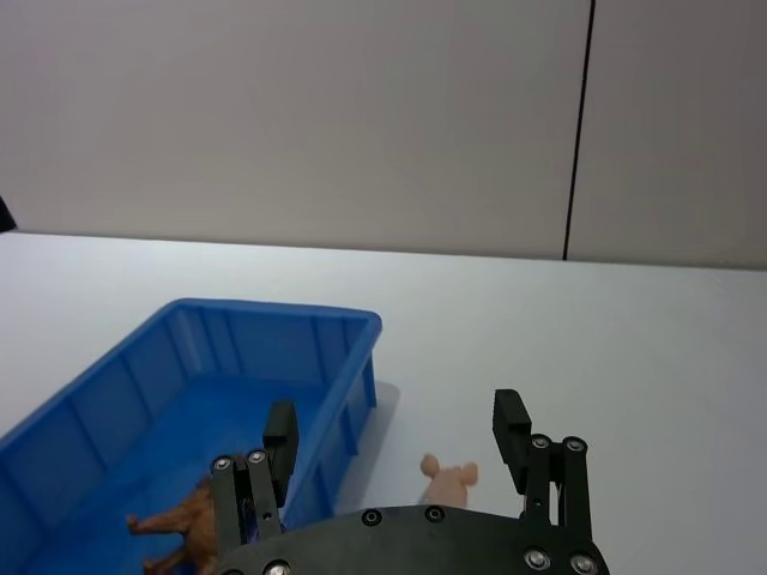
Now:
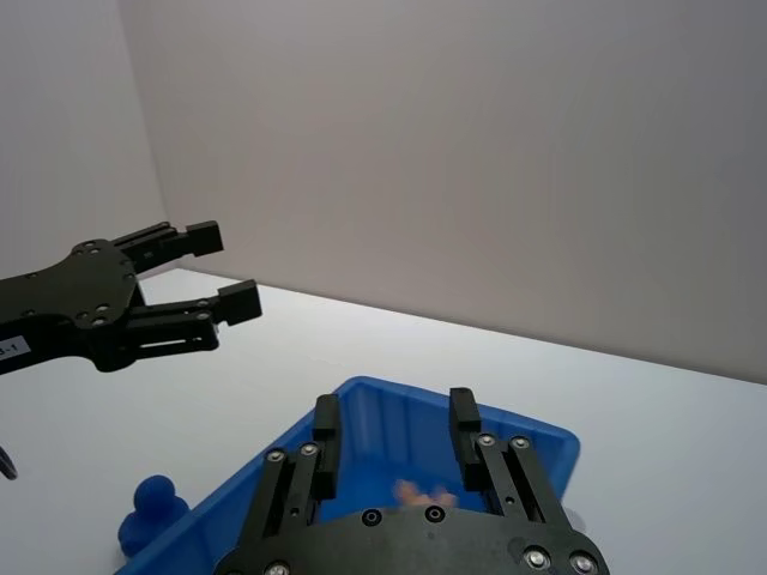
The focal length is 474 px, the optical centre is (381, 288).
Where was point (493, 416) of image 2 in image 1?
[305, 311]
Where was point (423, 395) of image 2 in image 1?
[245, 306]
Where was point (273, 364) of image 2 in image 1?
[98, 310]
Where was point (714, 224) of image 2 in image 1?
[495, 122]
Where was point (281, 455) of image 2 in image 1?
on the gripper
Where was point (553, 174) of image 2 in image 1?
[357, 84]
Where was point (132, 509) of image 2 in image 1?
out of view
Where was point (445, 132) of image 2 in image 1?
[247, 46]
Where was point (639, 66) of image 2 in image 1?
out of view
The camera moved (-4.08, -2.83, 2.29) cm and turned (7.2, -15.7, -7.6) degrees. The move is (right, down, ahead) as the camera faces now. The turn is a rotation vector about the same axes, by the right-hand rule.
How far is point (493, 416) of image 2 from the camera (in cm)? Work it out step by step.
Match in image 1: (305, 311)
Lens distortion: small
With the camera's turn undone = (305, 311) rotated by (-7.2, 15.7, 7.6) degrees = (429, 370)
Shift in x = 429 − 493 = -64 px
Pixels from centre = 429 − 381 = 48 px
Depth = (focal length × move right − pixels from centre × move ahead) ÷ shift = (474 × (-4.08) − 48 × 2.29) ÷ (-64) = (-1933.92 − 109.92) ÷ (-64) = -2043.84 ÷ (-64) = 31.9 cm
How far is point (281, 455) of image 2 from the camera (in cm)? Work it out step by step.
Match in image 1: it moves with the camera, so can't triangulate
Depth by eye ≈ 13.8 cm
